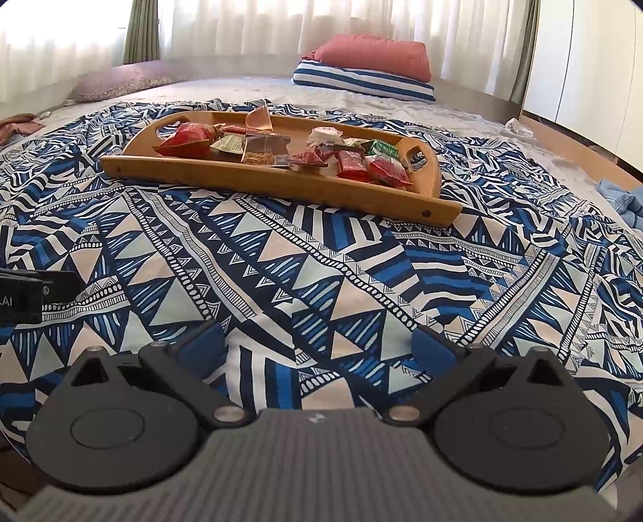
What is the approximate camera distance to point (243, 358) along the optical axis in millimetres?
129

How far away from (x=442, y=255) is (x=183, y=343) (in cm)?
19.4

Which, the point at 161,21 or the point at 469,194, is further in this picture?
the point at 161,21

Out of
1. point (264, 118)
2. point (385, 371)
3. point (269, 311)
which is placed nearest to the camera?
point (385, 371)

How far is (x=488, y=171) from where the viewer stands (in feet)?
1.406

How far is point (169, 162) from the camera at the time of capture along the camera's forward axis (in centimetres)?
25.7

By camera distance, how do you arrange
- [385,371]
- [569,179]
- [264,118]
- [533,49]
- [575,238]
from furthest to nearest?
[533,49] → [569,179] → [264,118] → [575,238] → [385,371]

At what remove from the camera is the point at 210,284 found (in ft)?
0.546

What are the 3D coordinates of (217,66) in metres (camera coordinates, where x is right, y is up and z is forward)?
(-0.605, 1.135, 1.456)

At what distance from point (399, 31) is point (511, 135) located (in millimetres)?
927

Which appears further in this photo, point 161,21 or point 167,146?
point 161,21

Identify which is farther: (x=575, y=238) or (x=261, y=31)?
(x=261, y=31)

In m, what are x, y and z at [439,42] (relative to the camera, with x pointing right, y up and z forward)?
(0.677, 1.191, 1.259)

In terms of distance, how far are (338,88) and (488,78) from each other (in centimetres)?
96.6

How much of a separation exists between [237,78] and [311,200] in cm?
142.7

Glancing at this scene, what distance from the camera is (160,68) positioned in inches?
48.26

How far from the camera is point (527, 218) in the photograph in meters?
0.302

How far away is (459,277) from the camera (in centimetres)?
19.7

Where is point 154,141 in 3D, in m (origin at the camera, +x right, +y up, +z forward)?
(-0.210, 0.146, 0.322)

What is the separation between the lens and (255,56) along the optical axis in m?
1.422

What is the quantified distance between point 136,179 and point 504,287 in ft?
1.177

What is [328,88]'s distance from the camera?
1.121m

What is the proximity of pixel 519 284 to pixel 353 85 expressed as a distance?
1223 millimetres
